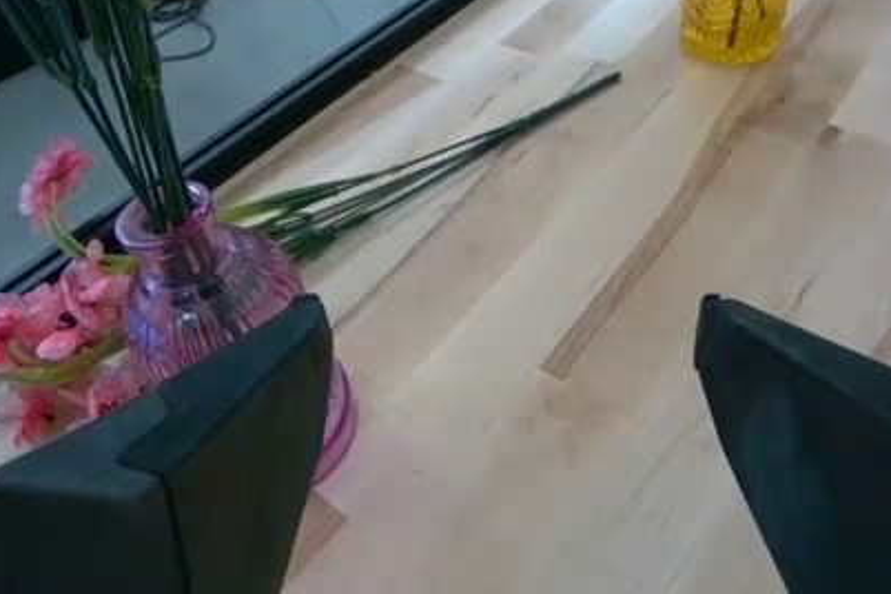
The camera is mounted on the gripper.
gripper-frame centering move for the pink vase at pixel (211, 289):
Left by 9 cm; down by 5 cm.
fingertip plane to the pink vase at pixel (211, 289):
11 cm.
